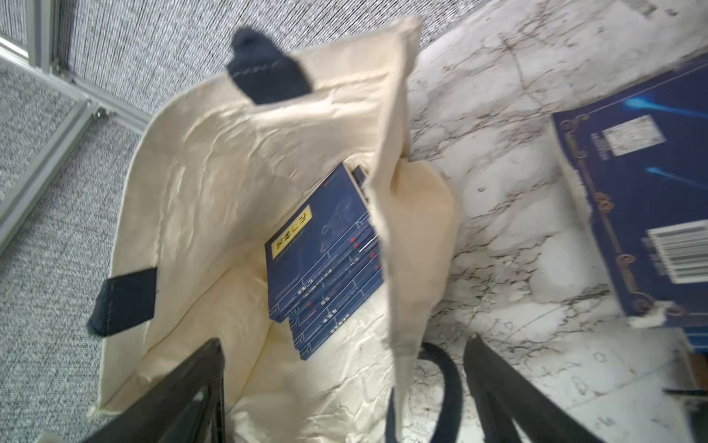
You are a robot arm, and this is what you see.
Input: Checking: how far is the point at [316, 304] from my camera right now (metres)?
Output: 0.312
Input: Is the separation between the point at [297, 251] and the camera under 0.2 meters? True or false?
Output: False
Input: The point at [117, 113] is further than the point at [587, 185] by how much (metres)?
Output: 0.439
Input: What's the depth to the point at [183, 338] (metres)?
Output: 0.229
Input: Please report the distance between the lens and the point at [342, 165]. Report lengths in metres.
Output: 0.337
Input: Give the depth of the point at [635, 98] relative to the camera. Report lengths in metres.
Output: 0.177
